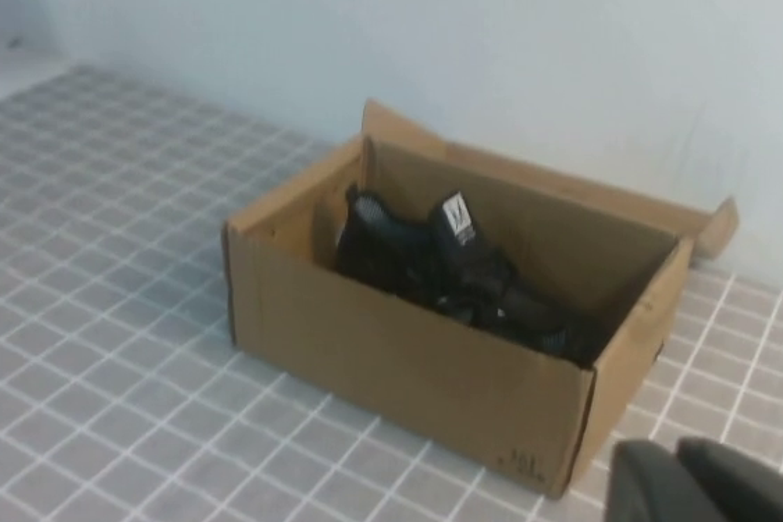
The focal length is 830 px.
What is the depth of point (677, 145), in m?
0.837
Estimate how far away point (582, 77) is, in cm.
85.6
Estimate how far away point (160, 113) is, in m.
1.142
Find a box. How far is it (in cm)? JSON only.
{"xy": [611, 249], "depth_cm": 71.2}
